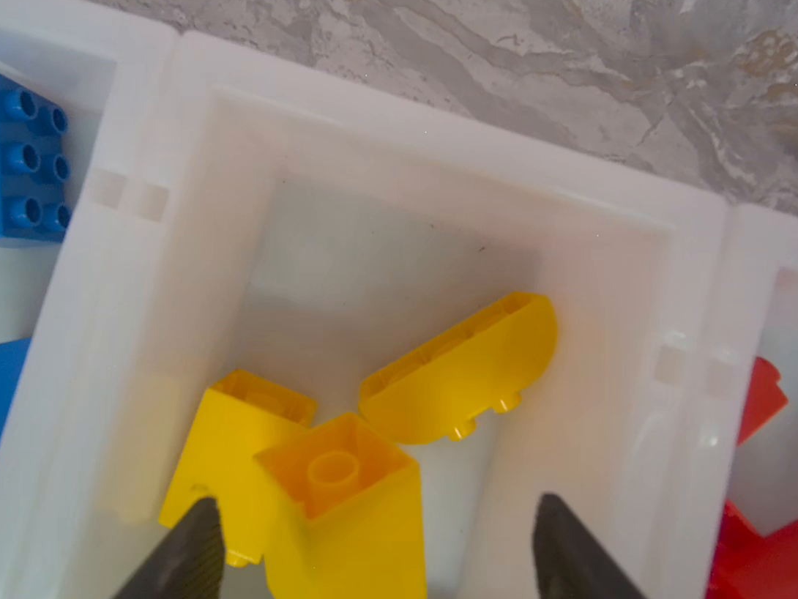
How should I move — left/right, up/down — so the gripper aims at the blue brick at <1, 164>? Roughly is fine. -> Left 113 mm, up 42 mm
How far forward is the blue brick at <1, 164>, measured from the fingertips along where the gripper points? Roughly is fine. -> About 80 mm
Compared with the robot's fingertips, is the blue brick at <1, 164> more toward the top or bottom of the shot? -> Top
